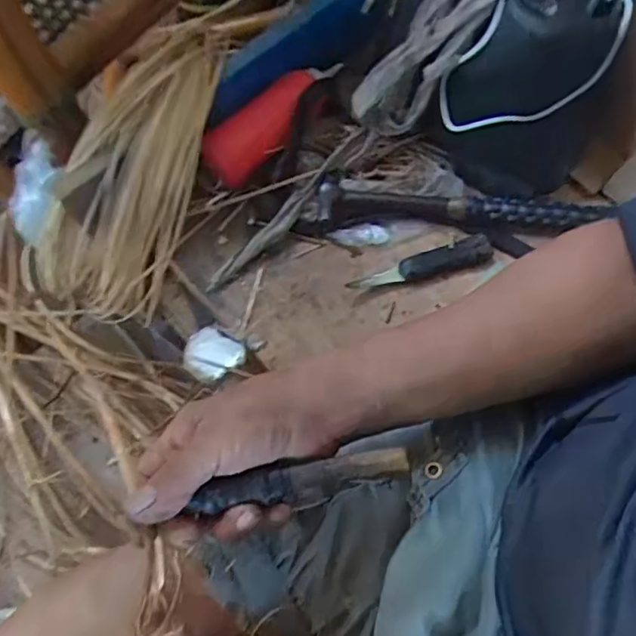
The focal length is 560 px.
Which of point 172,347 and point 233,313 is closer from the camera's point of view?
point 233,313

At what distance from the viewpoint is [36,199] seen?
0.514 m

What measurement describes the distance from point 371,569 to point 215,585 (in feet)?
0.339

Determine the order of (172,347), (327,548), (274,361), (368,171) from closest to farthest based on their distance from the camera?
(327,548)
(274,361)
(368,171)
(172,347)

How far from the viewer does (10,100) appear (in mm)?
473

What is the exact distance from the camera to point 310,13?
0.546m

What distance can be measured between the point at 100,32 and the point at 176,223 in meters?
0.172

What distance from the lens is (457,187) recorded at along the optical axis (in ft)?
1.800

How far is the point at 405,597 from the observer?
331mm

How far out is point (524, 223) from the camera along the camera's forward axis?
546 millimetres

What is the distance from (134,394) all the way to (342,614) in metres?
0.474

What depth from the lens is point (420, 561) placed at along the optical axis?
33.6cm

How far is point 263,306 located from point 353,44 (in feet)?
1.010

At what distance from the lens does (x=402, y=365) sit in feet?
1.043

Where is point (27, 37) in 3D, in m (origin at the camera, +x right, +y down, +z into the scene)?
(-0.232, -0.225, 0.450)

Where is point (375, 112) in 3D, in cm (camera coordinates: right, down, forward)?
(5.4, -19.1, 52.2)

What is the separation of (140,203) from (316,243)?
6.67 inches

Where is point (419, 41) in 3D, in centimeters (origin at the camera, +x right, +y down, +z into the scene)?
(8.8, -24.1, 48.8)

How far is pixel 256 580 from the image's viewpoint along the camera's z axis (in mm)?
371

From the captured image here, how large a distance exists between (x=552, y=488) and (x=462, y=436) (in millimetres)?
78

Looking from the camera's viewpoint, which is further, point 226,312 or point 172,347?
point 172,347

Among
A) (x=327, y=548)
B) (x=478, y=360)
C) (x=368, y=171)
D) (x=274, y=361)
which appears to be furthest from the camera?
(x=368, y=171)

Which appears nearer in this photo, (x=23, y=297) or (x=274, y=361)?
(x=274, y=361)
